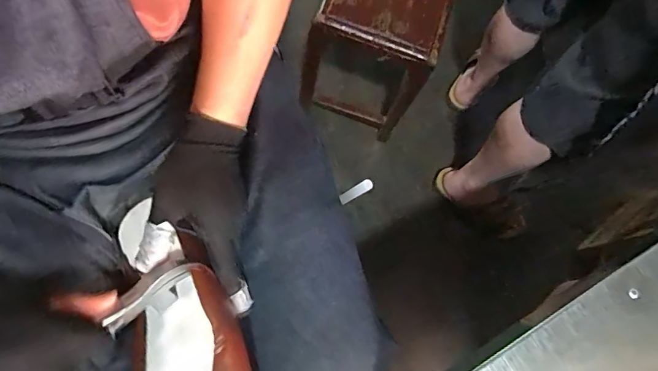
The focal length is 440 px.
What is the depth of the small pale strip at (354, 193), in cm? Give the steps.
Edge pixels: (340, 201), (373, 181)
Physical span ≈ 4.0 cm
Span in pixels = √((373 − 340)² + (201 − 181)²) = 39 px
Distance from the camera = focal length × physical span ÷ span in pixels = 440 × 4.0 ÷ 39 = 45.1 cm
